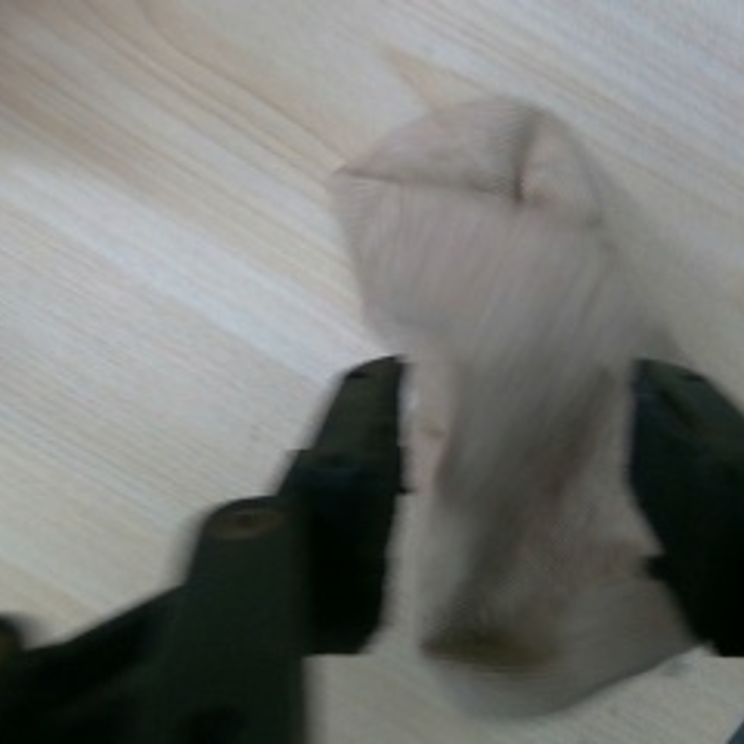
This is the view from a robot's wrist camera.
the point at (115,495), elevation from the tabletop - 0.000 metres
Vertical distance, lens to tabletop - 0.146 metres
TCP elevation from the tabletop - 0.036 metres
